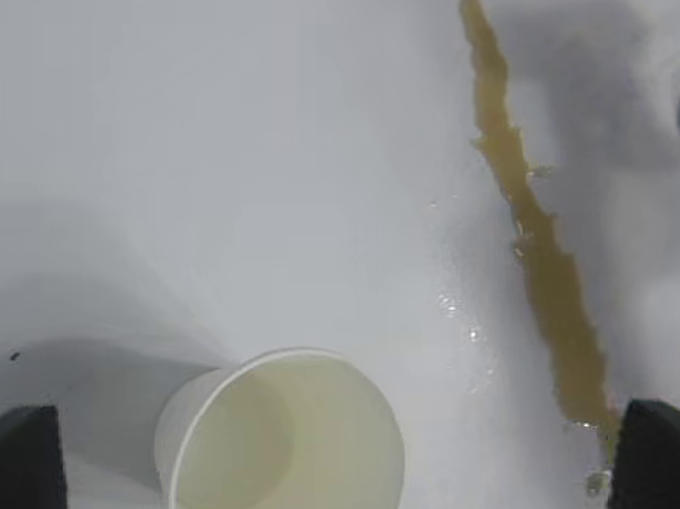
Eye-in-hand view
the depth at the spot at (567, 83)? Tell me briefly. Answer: The spot at (567, 83) appears at a camera distance of 14.3 in.
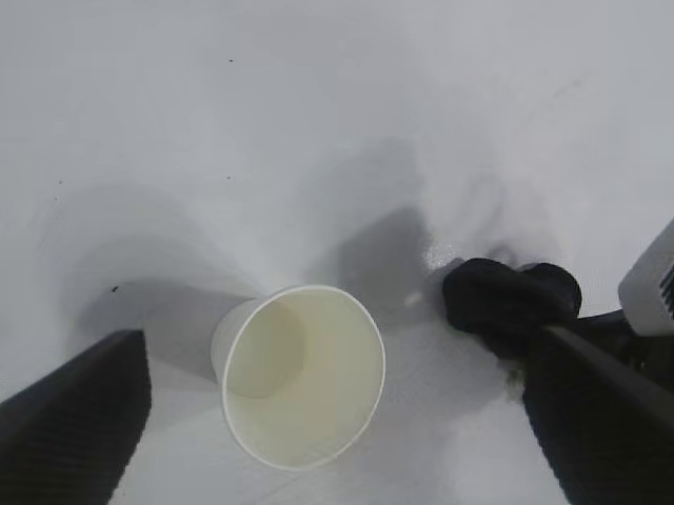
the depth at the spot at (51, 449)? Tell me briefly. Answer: The spot at (51, 449) appears at a camera distance of 3.3 in.
